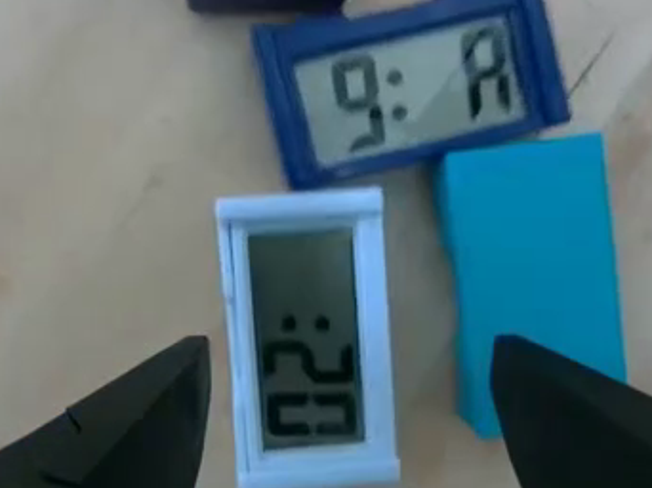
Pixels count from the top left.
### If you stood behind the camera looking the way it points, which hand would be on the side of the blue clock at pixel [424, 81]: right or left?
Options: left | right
right

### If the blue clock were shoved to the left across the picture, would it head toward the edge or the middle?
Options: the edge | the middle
the middle

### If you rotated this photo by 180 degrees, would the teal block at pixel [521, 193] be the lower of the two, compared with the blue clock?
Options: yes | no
no

